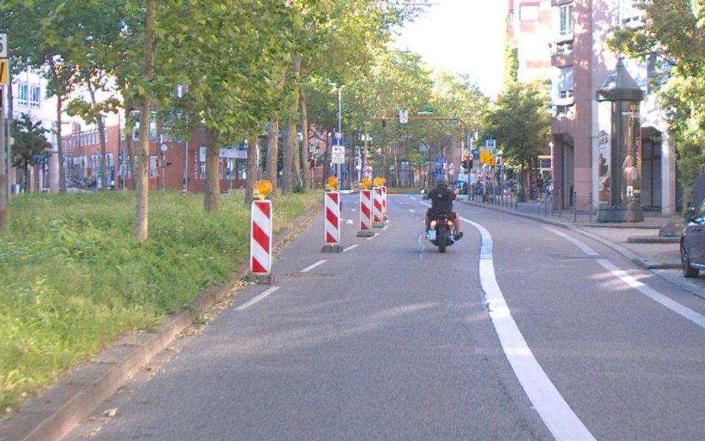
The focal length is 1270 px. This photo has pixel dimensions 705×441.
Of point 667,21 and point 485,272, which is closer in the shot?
point 485,272

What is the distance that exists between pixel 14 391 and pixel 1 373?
11.2 inches

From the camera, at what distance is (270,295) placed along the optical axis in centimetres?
1676

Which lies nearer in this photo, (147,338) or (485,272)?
(147,338)

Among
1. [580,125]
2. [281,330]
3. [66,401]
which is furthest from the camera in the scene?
[580,125]

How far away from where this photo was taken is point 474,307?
1535 centimetres

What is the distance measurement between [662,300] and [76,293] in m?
8.07

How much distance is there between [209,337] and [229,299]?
3.54 metres

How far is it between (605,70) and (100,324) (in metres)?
45.6

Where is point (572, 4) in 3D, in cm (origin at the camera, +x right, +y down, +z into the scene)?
(984, -921, 5625)

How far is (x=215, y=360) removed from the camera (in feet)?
34.9

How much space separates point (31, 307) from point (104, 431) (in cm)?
307

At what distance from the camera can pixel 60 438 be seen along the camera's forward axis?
742cm

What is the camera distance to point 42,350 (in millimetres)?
9140

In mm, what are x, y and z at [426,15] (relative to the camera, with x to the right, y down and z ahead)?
(3116, -8245, 53424)

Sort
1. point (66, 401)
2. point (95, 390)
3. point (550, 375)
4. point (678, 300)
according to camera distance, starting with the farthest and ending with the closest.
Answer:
1. point (678, 300)
2. point (550, 375)
3. point (95, 390)
4. point (66, 401)

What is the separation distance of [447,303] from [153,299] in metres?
4.58

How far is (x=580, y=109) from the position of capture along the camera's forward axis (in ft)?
183

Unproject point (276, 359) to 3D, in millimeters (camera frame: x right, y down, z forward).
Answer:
(-641, 1120, 10898)

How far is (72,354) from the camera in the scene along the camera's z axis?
30.2 feet

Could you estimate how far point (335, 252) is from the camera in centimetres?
2641

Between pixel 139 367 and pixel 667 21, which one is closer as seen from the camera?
pixel 139 367

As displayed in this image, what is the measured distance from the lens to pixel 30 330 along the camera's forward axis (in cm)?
934
